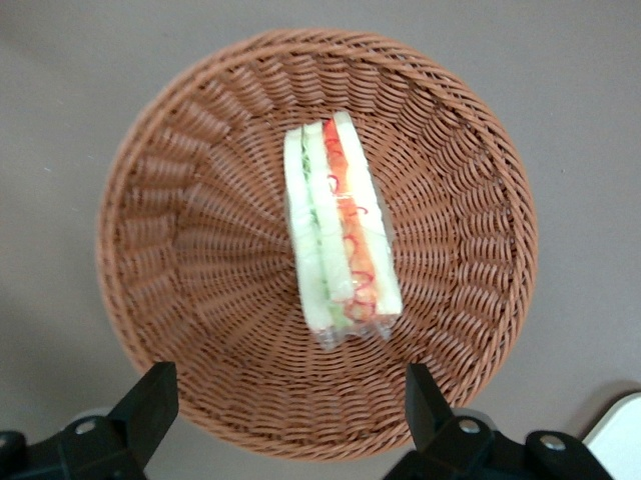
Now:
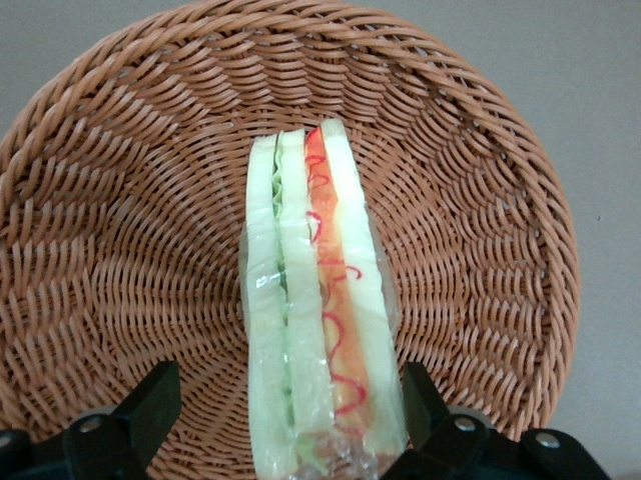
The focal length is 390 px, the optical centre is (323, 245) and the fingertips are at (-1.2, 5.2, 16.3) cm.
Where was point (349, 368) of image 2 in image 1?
[362, 265]
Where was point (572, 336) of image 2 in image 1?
[534, 255]
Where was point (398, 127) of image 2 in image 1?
[391, 113]
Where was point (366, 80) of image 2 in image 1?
[363, 81]
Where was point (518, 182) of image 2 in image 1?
[481, 144]
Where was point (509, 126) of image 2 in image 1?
[469, 103]
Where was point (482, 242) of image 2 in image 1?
[464, 195]
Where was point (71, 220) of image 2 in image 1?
[160, 203]
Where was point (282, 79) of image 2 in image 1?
[303, 87]
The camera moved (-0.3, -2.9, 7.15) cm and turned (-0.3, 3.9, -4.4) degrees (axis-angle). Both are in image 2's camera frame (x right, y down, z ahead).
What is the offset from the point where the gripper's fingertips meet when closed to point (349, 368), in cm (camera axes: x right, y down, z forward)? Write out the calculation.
In image 1: (362, 265)
Lens distortion: small
With the camera's turn undone = (362, 265) rotated by (0.3, -3.9, 4.4) degrees = (334, 265)
Shift in y = 265 - 368 = -103 px
Pixels from centre = 265 - 245 = 20 px
Depth = (focal length × move down - pixels from centre × move ahead) / shift = (390 × (-2.9) - 20 × 7.15) / (-103) = (-1131 - 143) / (-103) = -1274 / (-103) = 12.4 cm
Right of the camera = (x - centre x) × depth / focal length = (349 - 323) × 12.4 / 390 = 0.8 cm
Down from the camera = (y - centre y) × depth / focal length = (368 - 245) × 12.4 / 390 = 3.9 cm
From the fingertips = (right, down, depth) - fingertips = (0.8, 3.9, 12.4) - (-1.2, 5.2, 16.3) = (2.0, -1.3, -3.9) cm
Between the fingers? no
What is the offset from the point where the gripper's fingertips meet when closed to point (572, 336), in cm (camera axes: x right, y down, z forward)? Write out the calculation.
In image 1: (534, 255)
Lens distortion: small
With the camera's turn undone = (534, 255) rotated by (0.3, -3.9, 4.4) degrees = (500, 267)
Shift in x = 500 - 572 = -72 px
Pixels from centre = 500 - 323 = 177 px
Depth = (focal length × move right - pixels from centre × move ahead) / shift = (390 × (-0.3) - 177 × 7.15) / (-72) = (-117 - 1265.55) / (-72) = -1382.55 / (-72) = 19.2 cm
Right of the camera ≈ 12.4 cm
Down from the camera ≈ 4.6 cm
From the fingertips = (right, down, depth) - fingertips = (12.4, 4.6, 19.2) - (-1.2, 5.2, 16.3) = (13.6, -0.6, 2.9) cm
Between the fingers? no
